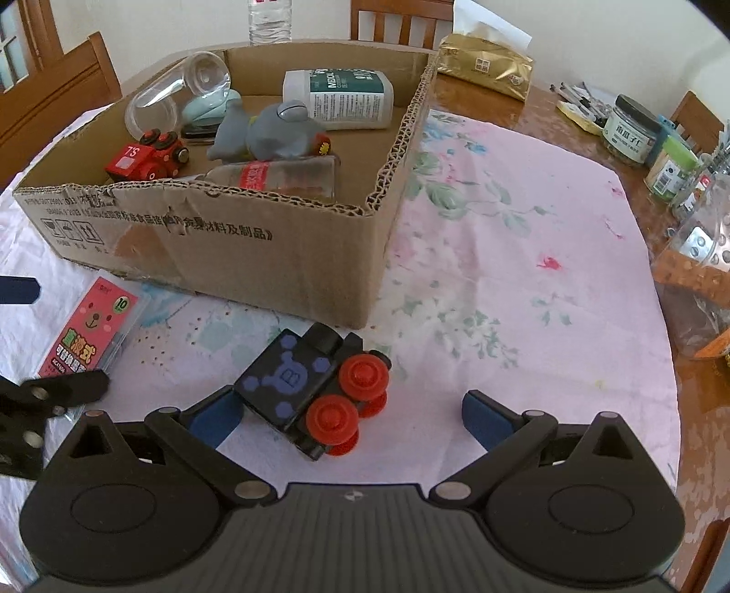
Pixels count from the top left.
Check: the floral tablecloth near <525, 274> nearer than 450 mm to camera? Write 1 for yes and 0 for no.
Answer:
1
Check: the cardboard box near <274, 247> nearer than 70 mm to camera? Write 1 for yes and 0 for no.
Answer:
0
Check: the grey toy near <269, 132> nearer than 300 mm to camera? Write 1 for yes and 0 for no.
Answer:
1
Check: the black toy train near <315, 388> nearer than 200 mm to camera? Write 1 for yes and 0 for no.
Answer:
1
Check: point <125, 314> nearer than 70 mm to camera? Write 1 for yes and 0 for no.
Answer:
0
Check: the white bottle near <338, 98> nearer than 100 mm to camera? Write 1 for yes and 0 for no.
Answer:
0
